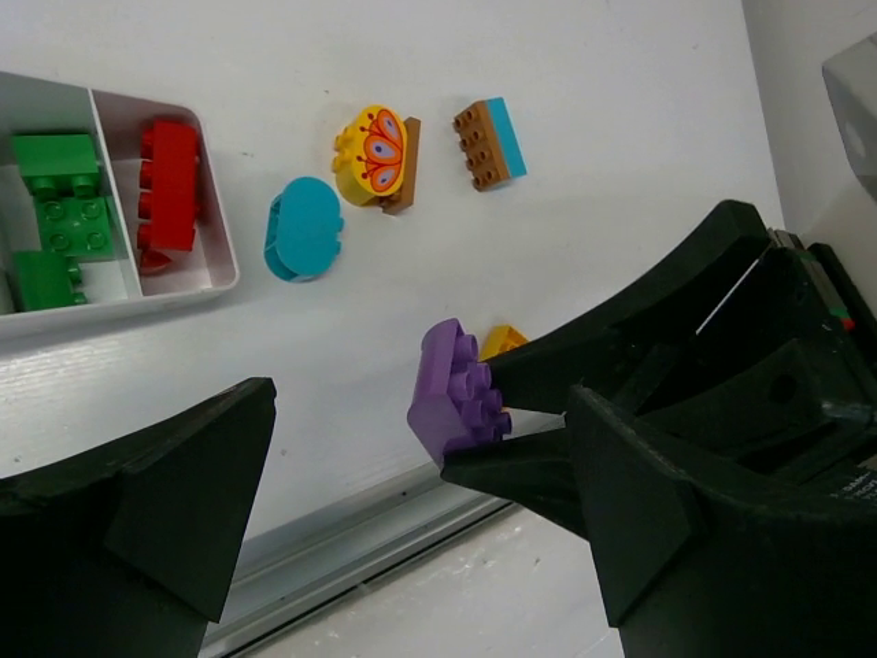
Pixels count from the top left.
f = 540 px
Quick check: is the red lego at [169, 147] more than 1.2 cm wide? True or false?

True

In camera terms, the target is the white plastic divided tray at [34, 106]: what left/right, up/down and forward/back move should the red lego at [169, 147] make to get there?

Left by 4.1 cm, up by 0.6 cm, back by 3.4 cm

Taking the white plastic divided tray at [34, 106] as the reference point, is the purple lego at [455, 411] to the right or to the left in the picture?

Right

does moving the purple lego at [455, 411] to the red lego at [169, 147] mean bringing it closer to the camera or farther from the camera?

Farther

